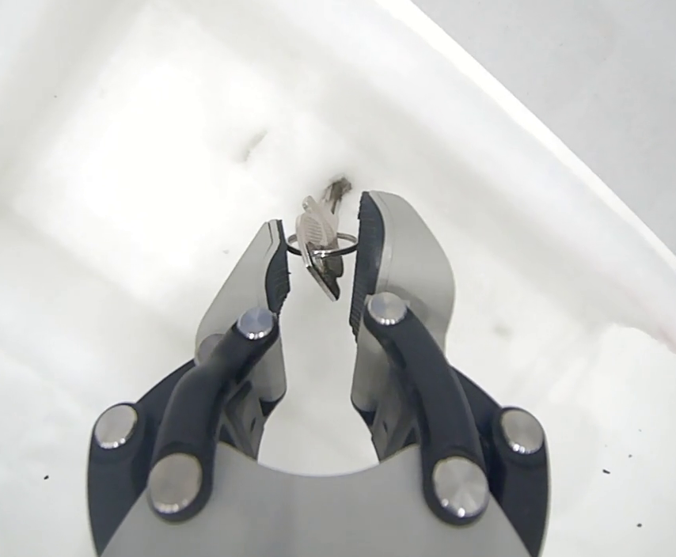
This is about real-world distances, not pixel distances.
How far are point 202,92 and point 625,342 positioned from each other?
0.22 m

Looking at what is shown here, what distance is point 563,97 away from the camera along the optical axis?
0.71m

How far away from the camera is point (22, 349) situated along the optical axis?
13.3 centimetres

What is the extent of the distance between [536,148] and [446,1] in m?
0.72

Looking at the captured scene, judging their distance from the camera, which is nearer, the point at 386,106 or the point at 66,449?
the point at 386,106

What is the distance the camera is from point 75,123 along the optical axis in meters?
0.13

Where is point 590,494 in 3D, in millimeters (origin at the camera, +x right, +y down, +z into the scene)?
(139, 119, 217)

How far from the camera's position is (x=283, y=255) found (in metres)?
0.11

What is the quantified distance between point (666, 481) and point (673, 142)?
856 mm

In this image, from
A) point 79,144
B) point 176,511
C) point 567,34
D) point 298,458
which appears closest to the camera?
point 176,511

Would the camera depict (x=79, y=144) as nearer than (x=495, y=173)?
No

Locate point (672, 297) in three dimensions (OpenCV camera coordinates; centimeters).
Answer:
(11.2, 0.7, 12.4)

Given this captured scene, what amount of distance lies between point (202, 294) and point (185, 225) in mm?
29

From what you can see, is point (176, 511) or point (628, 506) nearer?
point (176, 511)

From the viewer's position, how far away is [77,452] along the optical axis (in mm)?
202

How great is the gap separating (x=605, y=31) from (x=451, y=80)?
876 mm

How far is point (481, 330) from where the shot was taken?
163 millimetres

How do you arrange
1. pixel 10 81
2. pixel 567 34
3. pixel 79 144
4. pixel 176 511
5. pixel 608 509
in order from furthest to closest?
pixel 567 34, pixel 608 509, pixel 79 144, pixel 10 81, pixel 176 511

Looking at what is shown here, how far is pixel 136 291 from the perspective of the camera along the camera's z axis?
0.506ft

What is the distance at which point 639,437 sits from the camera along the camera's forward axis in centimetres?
20.4

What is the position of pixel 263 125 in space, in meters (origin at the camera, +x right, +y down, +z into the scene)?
(-0.029, -0.056, 0.133)

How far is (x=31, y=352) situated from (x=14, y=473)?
0.415 feet

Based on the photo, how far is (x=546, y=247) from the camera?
0.14 m
